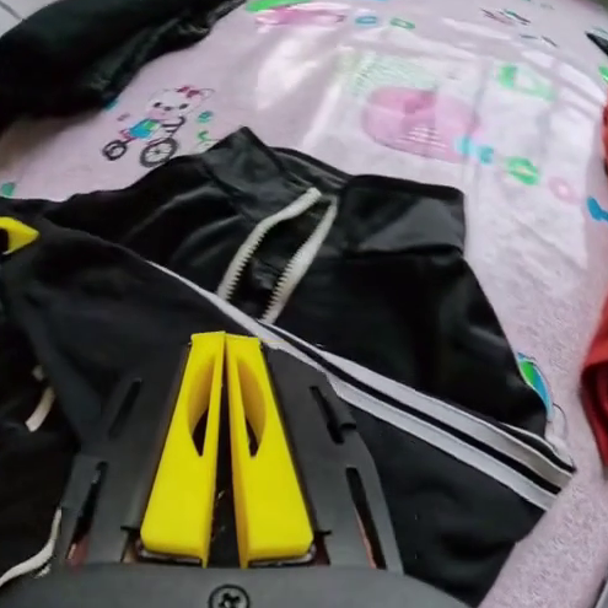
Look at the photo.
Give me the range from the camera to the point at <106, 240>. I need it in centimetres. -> 26.7 centimetres
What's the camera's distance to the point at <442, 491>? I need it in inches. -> 6.5 inches
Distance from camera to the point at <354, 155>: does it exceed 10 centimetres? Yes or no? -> yes
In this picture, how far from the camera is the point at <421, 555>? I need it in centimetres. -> 15.3 centimetres
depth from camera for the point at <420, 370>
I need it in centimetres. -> 21.3 centimetres
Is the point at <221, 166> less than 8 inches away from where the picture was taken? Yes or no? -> no
